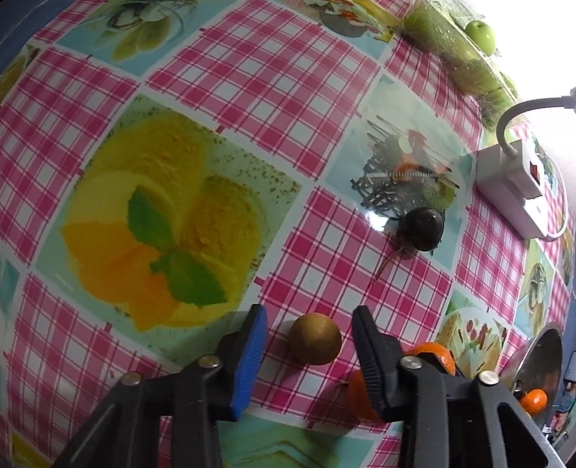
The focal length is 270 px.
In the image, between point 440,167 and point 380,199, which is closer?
point 380,199

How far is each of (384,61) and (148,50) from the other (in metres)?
0.18

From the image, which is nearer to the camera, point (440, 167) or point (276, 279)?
point (276, 279)

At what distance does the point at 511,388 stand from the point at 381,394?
0.19 metres

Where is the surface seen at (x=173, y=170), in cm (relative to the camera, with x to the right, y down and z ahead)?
(-5.8, -3.2, 12.4)

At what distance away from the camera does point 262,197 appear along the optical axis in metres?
0.14

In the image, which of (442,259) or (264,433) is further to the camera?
(442,259)

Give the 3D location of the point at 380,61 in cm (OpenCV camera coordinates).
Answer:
(7.2, -14.2, 17.4)

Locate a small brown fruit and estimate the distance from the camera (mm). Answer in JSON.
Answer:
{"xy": [316, 338], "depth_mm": 112}

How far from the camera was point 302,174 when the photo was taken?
0.14 m

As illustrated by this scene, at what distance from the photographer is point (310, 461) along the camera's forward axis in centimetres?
11.9

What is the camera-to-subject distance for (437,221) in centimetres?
14.2

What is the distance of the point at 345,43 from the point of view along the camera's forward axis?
16.7 cm

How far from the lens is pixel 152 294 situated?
11.4 centimetres

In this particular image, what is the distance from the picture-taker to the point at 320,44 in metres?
0.16

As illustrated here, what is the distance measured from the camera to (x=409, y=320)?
0.15m

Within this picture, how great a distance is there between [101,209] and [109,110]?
0.06m

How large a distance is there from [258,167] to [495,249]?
0.700 feet
